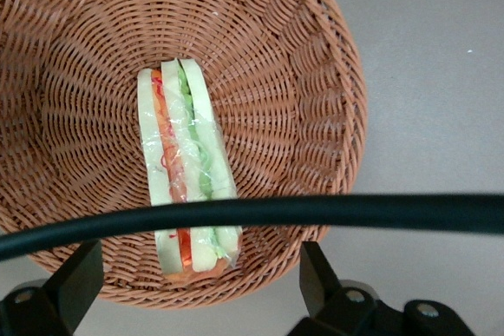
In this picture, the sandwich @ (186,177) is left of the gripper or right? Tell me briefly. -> Hmm, left.
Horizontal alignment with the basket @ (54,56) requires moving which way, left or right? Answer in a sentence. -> For the basket @ (54,56), it's left.
